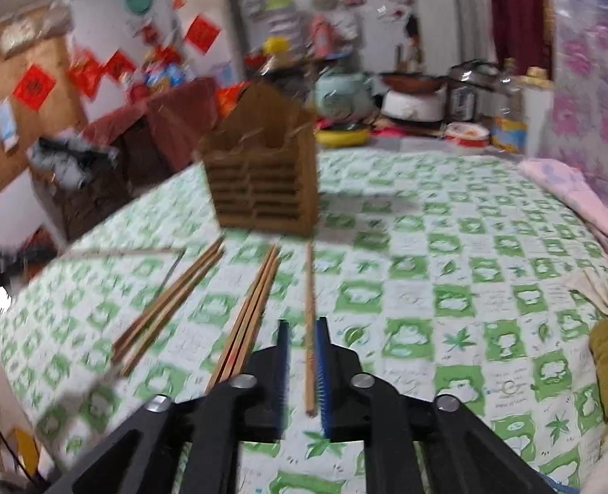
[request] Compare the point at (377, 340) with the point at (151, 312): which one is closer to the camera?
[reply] point at (377, 340)
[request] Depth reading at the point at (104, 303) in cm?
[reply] 28
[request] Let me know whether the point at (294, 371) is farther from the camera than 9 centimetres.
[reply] yep
